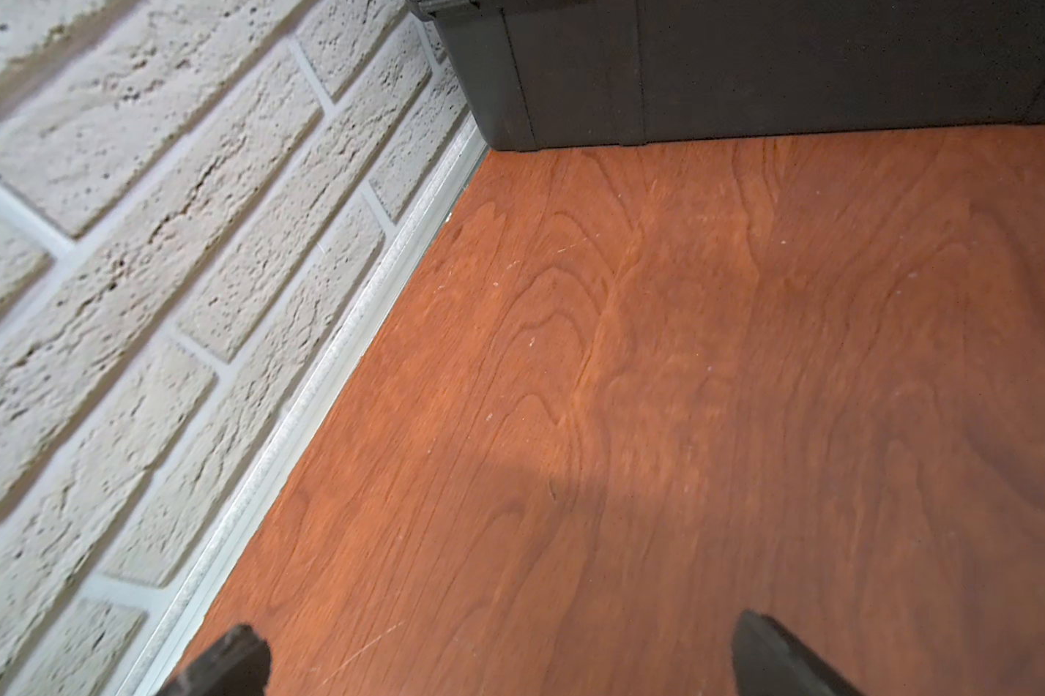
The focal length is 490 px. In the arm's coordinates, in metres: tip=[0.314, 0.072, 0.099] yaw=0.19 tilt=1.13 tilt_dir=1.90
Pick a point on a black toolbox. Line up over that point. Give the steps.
Black toolbox: at (802, 18)
Where the gripper would land: (587, 679)
Offset right in the image: about 0.130 m
Offset up in the image: about 0.227 m
Image right, in the arm's axes = (cos(yaw), sin(yaw)) = (cos(0.19), sin(0.19)) = (0.982, 0.189)
Image up, in the arm's axes = (-sin(yaw), cos(yaw)) = (-0.189, 0.982)
Move = offset right * image right + offset up * image up = 0.130 * (0.982, 0.189) + 0.227 * (-0.189, 0.982) = (0.085, 0.247) m
New position = tip + move = (0.314, 0.072) + (0.085, 0.247) = (0.399, 0.319) m
Distance to move = sqrt(0.085^2 + 0.247^2) = 0.261 m
Already lined up (within 0.02 m)? 0.261 >= 0.02, so no
